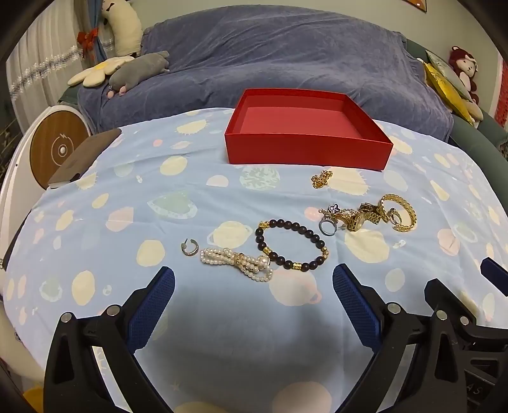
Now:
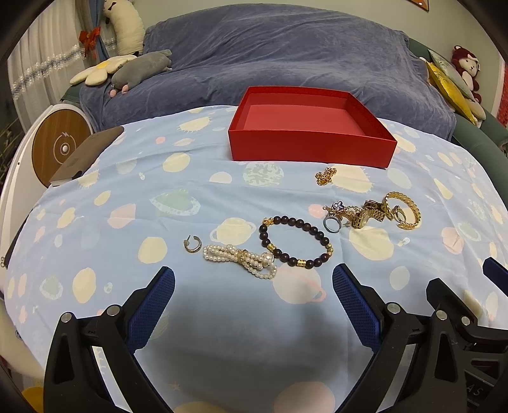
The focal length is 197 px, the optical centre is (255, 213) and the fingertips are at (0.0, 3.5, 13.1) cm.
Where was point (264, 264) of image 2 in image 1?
[260, 267]
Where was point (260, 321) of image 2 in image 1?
[257, 322]
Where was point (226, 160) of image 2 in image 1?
[223, 163]
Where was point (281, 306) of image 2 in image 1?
[278, 308]
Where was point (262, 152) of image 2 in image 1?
[259, 155]
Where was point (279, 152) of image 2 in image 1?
[275, 155]
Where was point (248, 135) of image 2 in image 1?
[244, 139]
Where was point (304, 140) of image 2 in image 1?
[300, 143]
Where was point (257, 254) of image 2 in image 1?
[253, 257]
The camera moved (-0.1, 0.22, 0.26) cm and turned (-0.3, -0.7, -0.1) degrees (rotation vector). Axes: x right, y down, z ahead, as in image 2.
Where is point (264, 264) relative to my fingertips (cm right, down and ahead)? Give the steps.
In image 1: (260, 267)
Lens distortion: small
With the camera's turn undone = (260, 267) rotated by (0.3, 0.7, 0.1) degrees = (262, 266)
Shift in x = 262 - 264 = -2 px, too small to triangulate
Estimated depth ~ 16.7 cm
Right of the camera = (x - centre x) * depth / focal length = (264 - 255) * 16.7 / 197 = 0.8 cm
Down from the camera = (y - centre y) * depth / focal length = (264 - 213) * 16.7 / 197 = 4.3 cm
Offset = (right, down, depth) - fingertips = (0.8, 4.3, 16.7) - (0.0, 3.5, 13.1) = (0.8, 0.8, 3.6) cm
Would the fingertips close on that exact spot? no
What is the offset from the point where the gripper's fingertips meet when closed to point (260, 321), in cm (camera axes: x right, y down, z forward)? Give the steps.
In image 1: (257, 322)
Lens distortion: too large to triangulate
Estimated depth ~ 14.0 cm
Right of the camera ~ 0.4 cm
Down from the camera ~ 8.6 cm
Offset = (right, down, depth) - fingertips = (0.4, 8.6, 14.0) - (0.0, 3.5, 13.1) = (0.4, 5.1, 0.9) cm
Would the fingertips close on that exact spot? no
